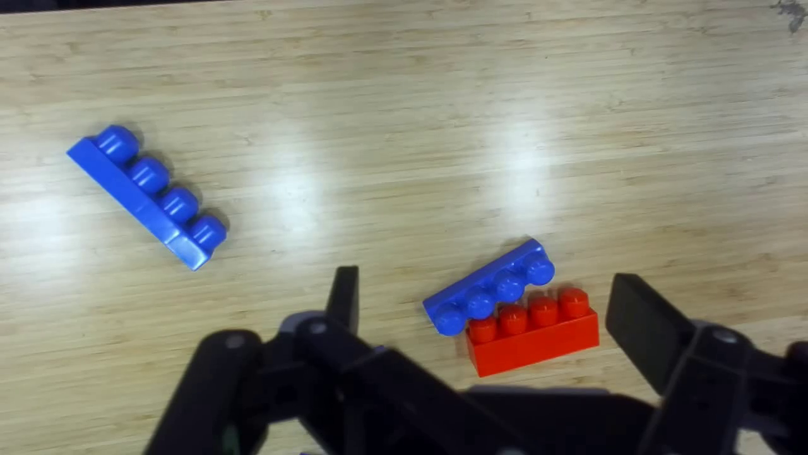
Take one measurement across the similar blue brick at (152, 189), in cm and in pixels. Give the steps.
Physical span ≈ 4.1 cm
Opposite edges: (130, 213), (168, 173)
Span in pixels = √((168 - 130)² + (213 - 173)²) = 55 px
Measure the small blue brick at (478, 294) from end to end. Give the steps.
Physical span ≈ 12.3 cm
Opposite edges: (432, 322), (546, 256)
Span in pixels = √((546 - 432)² + (322 - 256)²) = 132 px
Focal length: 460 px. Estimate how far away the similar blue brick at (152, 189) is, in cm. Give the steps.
Depth = focal length × physical span / span in pixels = 460 × 4.1 / 55 = 34.3 cm
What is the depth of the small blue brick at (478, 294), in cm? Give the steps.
Depth = focal length × physical span / span in pixels = 460 × 12.3 / 132 = 42.9 cm
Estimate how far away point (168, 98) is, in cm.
36.7
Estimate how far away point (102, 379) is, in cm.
43.7
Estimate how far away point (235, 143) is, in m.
0.386
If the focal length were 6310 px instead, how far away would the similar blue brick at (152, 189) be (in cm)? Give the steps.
Depth = focal length × physical span / span in pixels = 6310 × 4.1 / 55 = 470.4 cm
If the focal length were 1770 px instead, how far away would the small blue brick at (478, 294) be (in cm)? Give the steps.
Depth = focal length × physical span / span in pixels = 1770 × 12.3 / 132 = 164.9 cm
